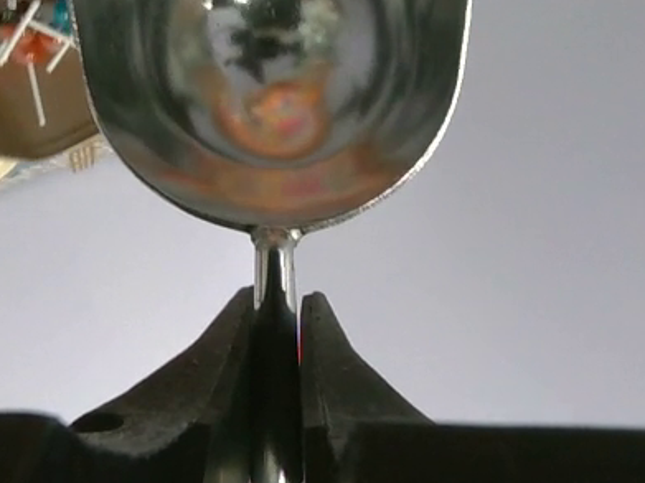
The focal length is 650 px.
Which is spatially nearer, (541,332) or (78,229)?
(541,332)

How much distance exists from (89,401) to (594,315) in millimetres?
524

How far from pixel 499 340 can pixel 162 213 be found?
39.2cm

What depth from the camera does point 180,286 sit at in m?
0.745

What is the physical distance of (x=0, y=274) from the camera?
64.0 centimetres

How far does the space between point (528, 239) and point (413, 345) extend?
0.699ft

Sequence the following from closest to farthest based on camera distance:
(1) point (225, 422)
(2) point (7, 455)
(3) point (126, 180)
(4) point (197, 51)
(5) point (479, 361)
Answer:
(2) point (7, 455), (1) point (225, 422), (4) point (197, 51), (5) point (479, 361), (3) point (126, 180)

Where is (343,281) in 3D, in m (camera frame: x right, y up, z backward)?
(0.024, -0.045, -0.758)

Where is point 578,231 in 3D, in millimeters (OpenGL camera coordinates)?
(197, 8, -511)

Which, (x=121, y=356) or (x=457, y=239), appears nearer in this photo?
(x=457, y=239)

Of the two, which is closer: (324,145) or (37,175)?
(324,145)

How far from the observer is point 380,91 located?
0.118 metres

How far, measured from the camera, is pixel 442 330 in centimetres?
66.9

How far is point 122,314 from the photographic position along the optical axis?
703mm

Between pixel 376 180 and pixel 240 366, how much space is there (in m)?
0.045

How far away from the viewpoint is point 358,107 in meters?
0.119

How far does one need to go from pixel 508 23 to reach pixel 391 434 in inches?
19.55

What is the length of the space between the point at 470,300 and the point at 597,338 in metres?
0.121

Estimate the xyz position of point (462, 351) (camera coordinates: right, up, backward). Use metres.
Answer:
(0.139, -0.109, -0.662)

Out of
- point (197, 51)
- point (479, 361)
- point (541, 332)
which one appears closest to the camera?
point (197, 51)

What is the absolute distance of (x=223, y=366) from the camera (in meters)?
0.090

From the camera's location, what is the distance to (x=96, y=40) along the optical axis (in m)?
0.110

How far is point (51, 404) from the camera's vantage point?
3.5cm
